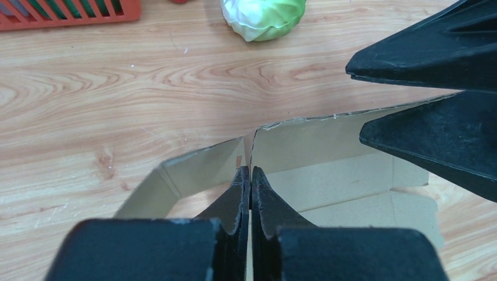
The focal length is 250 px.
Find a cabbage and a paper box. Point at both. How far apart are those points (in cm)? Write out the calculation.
Cabbage: at (263, 20), depth ~ 27.0 cm
Paper box: at (333, 177), depth ~ 28.7 cm
Offset across the image ~ 18.8 cm
Depth offset = 28.7 - 27.0 = 1.7 cm
Distance = sqrt(offset across the image**2 + depth offset**2) = sqrt(18.8**2 + 1.7**2) = 18.9 cm
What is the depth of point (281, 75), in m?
0.32
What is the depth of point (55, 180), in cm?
25.0
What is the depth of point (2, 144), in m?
0.25
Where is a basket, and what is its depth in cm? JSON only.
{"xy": [24, 14], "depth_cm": 25.5}
